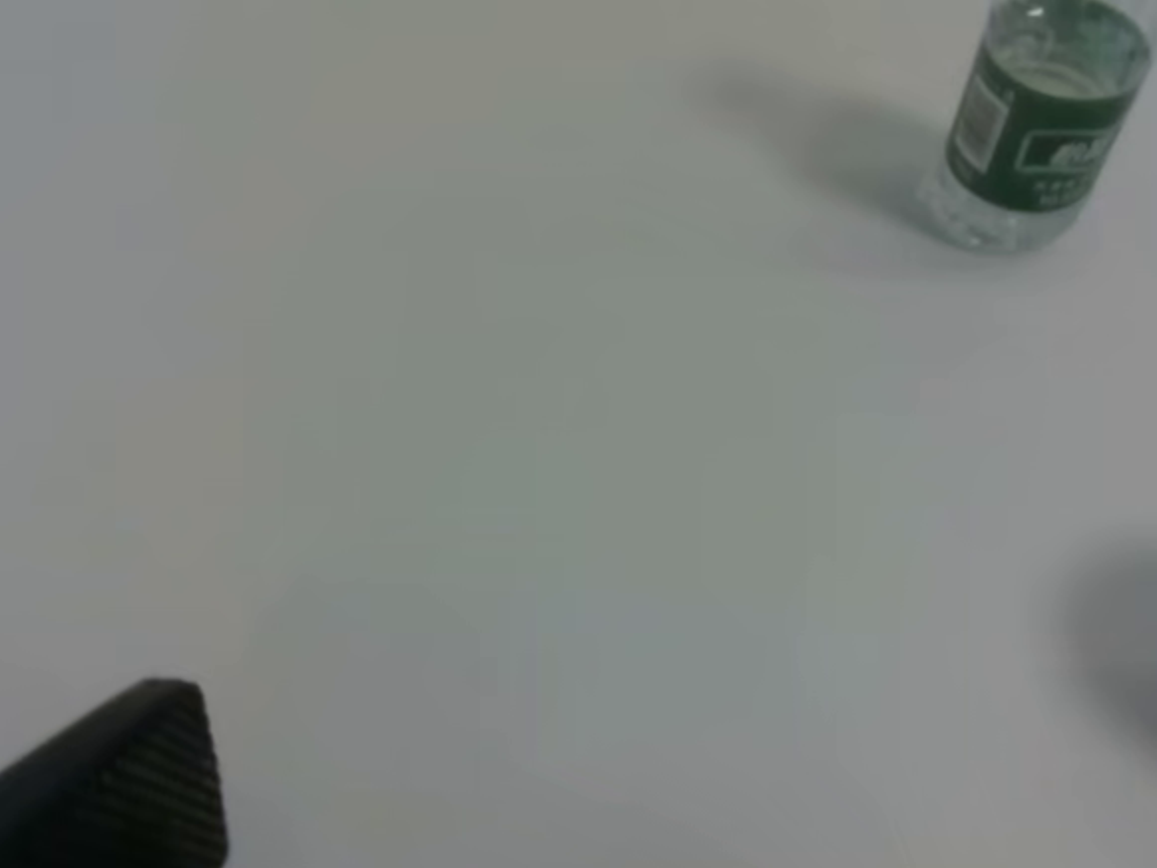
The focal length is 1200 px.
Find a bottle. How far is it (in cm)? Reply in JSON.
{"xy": [1034, 128], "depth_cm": 40.7}
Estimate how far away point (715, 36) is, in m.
0.539
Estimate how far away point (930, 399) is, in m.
0.431
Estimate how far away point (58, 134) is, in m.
0.478
